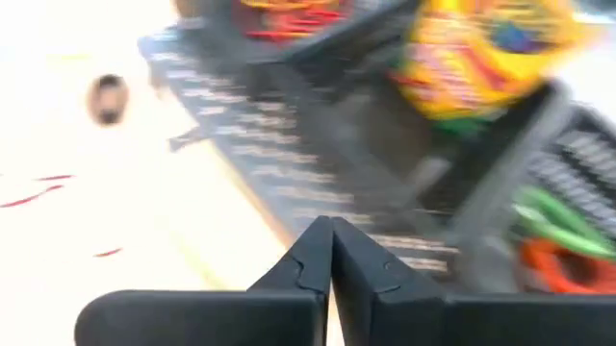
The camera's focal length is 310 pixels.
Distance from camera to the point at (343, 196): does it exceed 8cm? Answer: yes
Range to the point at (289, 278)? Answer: 6.3cm
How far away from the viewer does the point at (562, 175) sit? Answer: 20.9cm
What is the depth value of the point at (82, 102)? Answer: 30.4cm
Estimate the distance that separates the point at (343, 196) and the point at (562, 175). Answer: 15.8cm
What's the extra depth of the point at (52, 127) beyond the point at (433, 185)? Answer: 9.2cm
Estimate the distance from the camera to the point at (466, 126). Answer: 21.1cm
